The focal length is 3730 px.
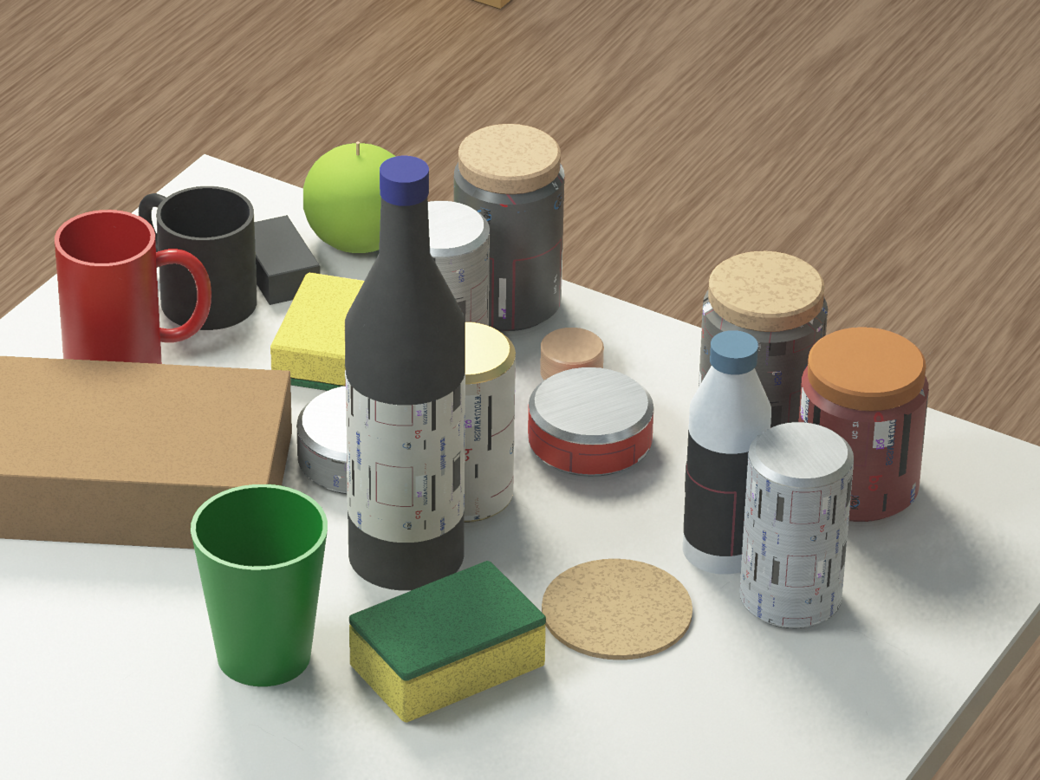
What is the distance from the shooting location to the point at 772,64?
164.81 inches

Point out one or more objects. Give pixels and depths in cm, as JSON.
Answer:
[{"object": "mug", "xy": [215, 243], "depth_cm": 260.3}, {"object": "sponge", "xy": [315, 333], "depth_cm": 258.9}]

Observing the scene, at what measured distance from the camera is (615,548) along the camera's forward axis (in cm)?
245.5

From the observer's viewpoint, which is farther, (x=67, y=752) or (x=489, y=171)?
(x=489, y=171)

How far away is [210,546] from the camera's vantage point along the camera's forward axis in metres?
2.328

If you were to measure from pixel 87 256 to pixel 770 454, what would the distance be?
534 millimetres

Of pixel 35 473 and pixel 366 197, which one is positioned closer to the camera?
pixel 35 473

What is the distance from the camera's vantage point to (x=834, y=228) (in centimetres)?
392.4

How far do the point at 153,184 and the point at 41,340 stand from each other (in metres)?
1.354

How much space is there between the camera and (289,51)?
4.194 m

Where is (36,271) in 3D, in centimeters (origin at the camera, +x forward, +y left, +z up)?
(383.9, 49.7, 12.2)

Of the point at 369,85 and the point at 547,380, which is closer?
the point at 547,380

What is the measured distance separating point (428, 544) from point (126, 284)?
0.298m

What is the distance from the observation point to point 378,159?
269.3 cm

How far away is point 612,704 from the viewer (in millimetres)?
2330

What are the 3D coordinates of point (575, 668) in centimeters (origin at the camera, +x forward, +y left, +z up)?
(235.7, -3.5, -17.6)

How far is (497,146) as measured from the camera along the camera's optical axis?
8.531 ft

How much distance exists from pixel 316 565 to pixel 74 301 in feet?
1.131
